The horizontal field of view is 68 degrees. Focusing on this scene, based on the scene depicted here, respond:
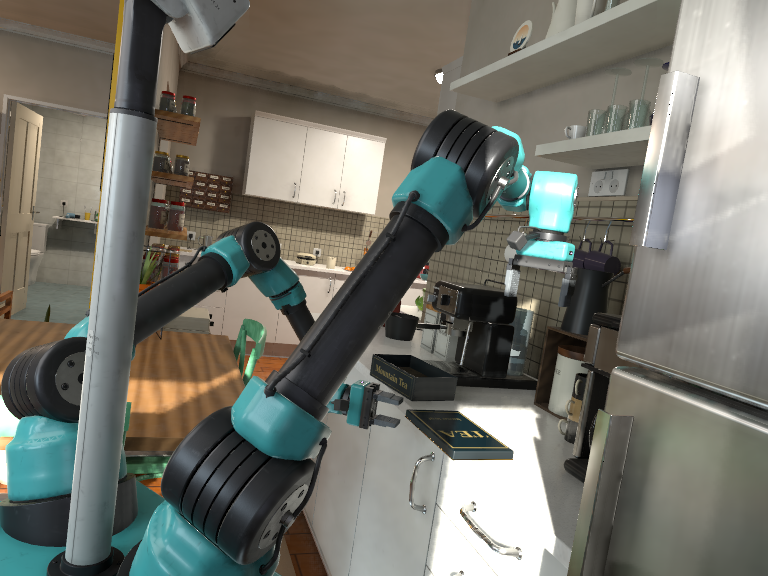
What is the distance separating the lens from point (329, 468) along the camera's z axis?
205.7 centimetres

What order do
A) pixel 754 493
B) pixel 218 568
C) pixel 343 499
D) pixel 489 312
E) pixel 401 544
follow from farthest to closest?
pixel 343 499 > pixel 489 312 > pixel 401 544 > pixel 218 568 > pixel 754 493

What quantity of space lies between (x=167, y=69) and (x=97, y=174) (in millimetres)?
5080

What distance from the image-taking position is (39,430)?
0.80m

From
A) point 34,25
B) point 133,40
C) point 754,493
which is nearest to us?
point 754,493

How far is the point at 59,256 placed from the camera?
771.0 centimetres

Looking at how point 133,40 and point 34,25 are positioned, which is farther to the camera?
point 34,25

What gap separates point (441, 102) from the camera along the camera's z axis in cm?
298.1

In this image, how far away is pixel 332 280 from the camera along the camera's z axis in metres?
5.45

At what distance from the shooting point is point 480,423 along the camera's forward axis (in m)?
1.30

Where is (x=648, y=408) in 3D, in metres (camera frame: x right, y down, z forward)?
(0.307, 0.140, 0.654)

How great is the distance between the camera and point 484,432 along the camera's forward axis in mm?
1185

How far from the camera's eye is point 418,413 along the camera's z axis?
4.096 feet

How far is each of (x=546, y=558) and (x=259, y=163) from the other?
4.90 meters

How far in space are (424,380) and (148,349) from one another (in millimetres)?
1057

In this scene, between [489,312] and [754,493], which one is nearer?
[754,493]

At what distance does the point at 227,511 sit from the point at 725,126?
2.152 ft

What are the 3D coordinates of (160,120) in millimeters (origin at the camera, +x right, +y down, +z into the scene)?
(-1061, -796, 2679)

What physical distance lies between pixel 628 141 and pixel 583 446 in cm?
70.2

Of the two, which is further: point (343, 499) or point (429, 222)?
point (343, 499)

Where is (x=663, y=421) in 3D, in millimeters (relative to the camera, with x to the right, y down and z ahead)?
(313, 150, 633)

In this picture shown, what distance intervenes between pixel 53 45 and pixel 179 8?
530.7 cm

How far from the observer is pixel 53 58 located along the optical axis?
492.6 centimetres
